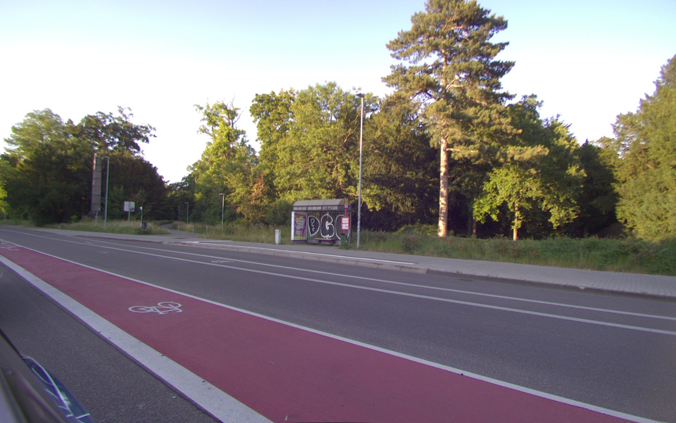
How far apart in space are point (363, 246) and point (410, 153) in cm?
2954

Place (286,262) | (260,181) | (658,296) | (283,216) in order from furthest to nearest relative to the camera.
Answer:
(260,181) → (283,216) → (286,262) → (658,296)

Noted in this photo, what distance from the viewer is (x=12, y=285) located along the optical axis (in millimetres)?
7668

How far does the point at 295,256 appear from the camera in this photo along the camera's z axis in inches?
639

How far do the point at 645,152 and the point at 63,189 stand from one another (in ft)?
243

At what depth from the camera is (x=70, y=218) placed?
2218 inches

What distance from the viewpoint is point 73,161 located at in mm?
56808

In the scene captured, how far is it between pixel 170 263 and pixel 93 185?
2175 inches

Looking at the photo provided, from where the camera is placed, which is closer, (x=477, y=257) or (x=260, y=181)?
(x=477, y=257)

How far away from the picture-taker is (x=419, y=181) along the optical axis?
46156 millimetres

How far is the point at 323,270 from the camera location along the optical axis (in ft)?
39.0

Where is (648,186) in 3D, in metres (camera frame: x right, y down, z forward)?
(28.85, -2.12, 32.07)

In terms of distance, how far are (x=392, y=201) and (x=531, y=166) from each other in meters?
15.8

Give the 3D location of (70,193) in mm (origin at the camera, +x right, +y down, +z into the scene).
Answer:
(-40789, -2560, 54630)

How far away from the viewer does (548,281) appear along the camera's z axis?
394 inches

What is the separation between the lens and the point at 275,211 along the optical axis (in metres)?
39.0

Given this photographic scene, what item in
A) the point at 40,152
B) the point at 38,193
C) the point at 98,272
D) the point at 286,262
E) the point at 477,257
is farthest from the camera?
the point at 40,152

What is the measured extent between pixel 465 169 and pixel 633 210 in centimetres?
1907

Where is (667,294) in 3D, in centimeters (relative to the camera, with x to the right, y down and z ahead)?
(790, 194, 830)

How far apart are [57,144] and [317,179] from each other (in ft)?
164

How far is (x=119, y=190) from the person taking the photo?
55.6 meters

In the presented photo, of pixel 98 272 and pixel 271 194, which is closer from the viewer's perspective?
pixel 98 272

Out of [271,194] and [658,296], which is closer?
[658,296]
